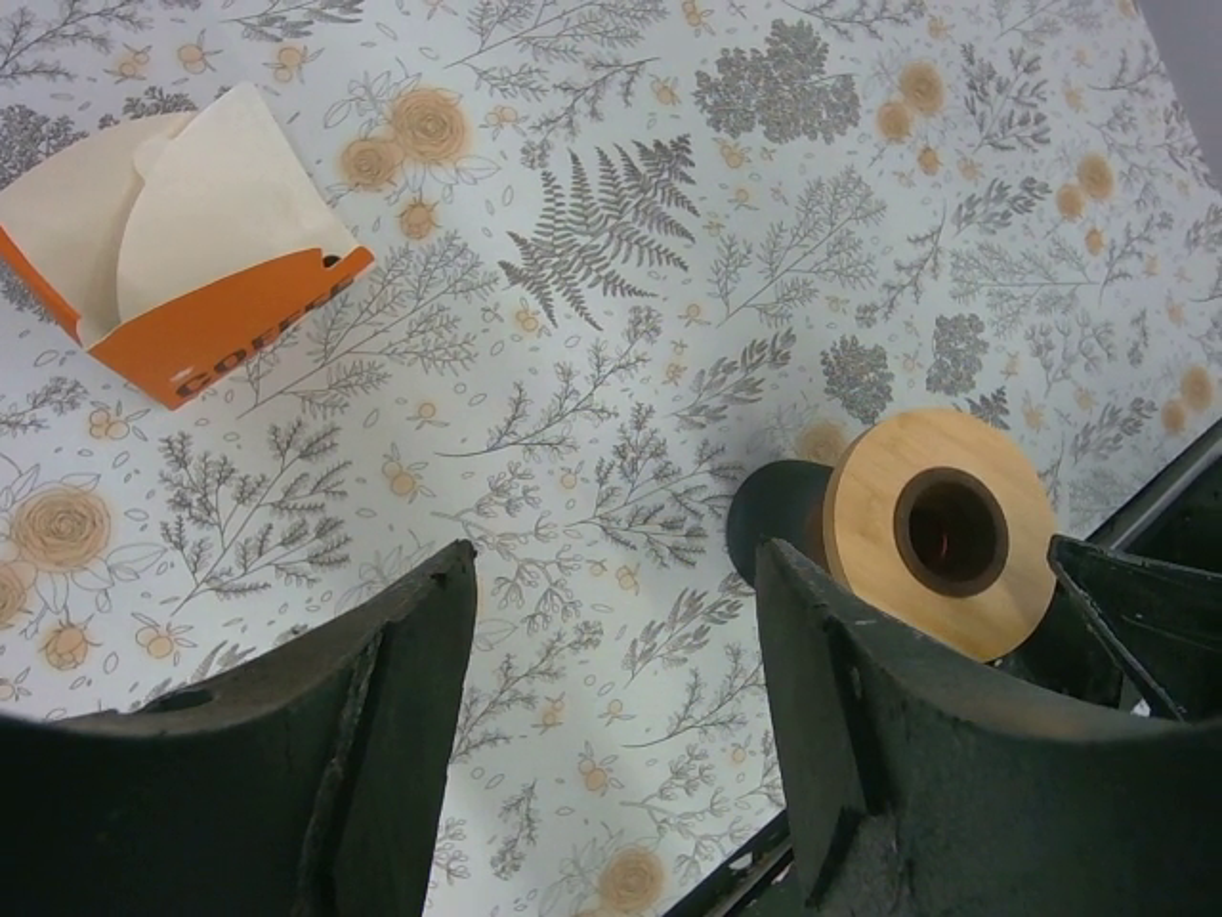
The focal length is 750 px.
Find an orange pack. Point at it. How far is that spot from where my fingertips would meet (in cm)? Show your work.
Where the fingertips would meet: pixel (612, 559), depth ≈ 14.9 cm
Orange pack: pixel (176, 237), depth ≈ 31.7 cm
Ahead = object depth - fingertip depth = 31.7 - 14.9 = 16.8 cm
Right of the fingertips ≈ -18.9 cm
Down from the fingertips ≈ -11.5 cm
Total distance = √(ahead² + right² + down²) = √(16.8² + (-18.9)² + (-11.5)²) = 27.8 cm
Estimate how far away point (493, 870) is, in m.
0.409
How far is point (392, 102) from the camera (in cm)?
41.7
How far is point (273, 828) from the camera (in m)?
0.064
